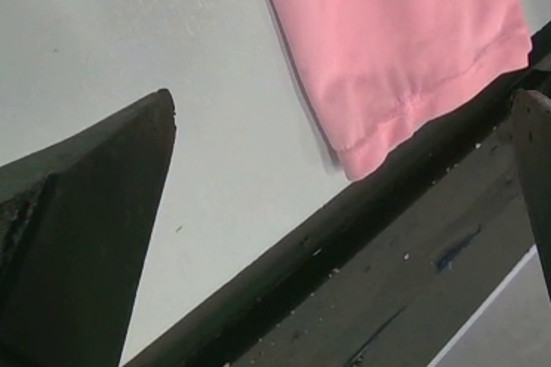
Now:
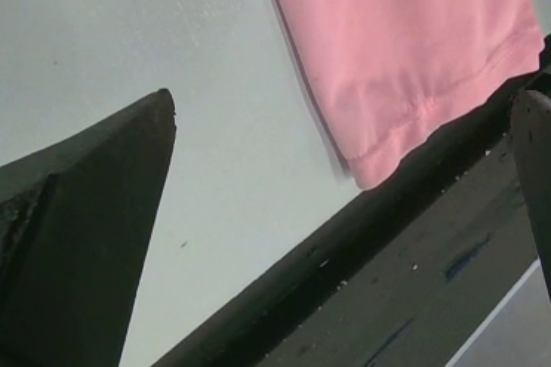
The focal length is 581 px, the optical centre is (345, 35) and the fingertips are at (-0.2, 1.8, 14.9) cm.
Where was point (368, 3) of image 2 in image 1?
[357, 1]
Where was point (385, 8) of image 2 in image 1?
[374, 6]
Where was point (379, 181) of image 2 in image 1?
[367, 173]
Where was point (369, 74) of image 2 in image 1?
[358, 70]
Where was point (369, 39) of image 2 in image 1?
[358, 36]
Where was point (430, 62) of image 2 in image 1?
[417, 60]
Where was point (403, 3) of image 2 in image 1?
[392, 2]
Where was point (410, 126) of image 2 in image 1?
[397, 121]
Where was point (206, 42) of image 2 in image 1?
[201, 32]
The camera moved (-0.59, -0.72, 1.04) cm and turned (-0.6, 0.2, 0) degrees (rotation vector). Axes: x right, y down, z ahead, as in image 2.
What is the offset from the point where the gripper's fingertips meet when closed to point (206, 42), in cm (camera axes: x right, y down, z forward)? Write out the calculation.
In image 1: (201, 32)
Lens distortion: small
Corrected for the turn = (201, 32) rotated by (0.6, -0.2, 0) degrees = (199, 26)
Parallax in y = 26 - 42 = -16 px
Pixels from centre = 26 - 35 = -9 px
Depth = (focal length × move down - pixels from centre × move ahead) / parallax = (581 × (-0.72) - (-9) × 1.04) / (-16) = (-418.32 - (-9.36)) / (-16) = -408.96 / (-16) = 25.6 cm
Right of the camera = (x - centre x) × depth / focal length = (206 - 345) × 25.6 / 581 = -6.1 cm
Down from the camera = (y - centre y) × depth / focal length = (42 - 35) × 25.6 / 581 = 0.3 cm
Offset = (right, down, depth) - fingertips = (-6.1, 0.3, 25.6) - (-0.2, 1.8, 14.9) = (-5.9, -1.5, 10.7) cm
If I closed now, would that point be between the fingertips? no
